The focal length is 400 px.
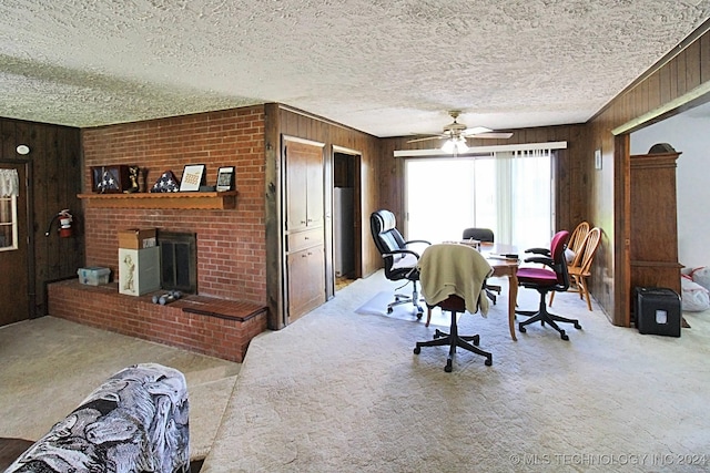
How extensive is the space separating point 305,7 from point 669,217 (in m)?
4.13

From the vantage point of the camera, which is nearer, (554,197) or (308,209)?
(308,209)

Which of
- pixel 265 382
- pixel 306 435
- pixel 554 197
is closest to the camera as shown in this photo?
pixel 306 435

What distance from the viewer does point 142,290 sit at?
14.6ft

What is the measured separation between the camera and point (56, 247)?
5117 mm

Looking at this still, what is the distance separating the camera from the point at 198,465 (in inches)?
84.7

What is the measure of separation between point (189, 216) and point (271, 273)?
1.24m

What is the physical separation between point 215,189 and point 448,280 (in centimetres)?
256

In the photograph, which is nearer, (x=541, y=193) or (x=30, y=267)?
(x=30, y=267)

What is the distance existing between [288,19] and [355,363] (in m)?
2.46

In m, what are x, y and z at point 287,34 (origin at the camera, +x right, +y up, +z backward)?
(-0.37, 1.13, -2.25)

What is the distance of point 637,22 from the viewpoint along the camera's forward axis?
215 centimetres

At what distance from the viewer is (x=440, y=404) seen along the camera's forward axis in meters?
2.60

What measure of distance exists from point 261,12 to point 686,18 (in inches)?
86.3

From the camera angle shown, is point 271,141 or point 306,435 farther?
point 271,141

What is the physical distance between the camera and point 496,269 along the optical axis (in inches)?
134

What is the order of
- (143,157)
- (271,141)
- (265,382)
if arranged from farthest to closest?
1. (143,157)
2. (271,141)
3. (265,382)

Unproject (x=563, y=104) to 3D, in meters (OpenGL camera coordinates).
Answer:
(2.21, 1.40, -4.28)

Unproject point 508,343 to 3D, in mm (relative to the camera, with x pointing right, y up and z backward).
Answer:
(1366, -956, -3576)

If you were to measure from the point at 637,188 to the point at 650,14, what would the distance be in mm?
2618

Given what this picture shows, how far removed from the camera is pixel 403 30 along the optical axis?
2197mm

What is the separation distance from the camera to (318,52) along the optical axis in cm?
254

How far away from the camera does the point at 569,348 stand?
3.46 m
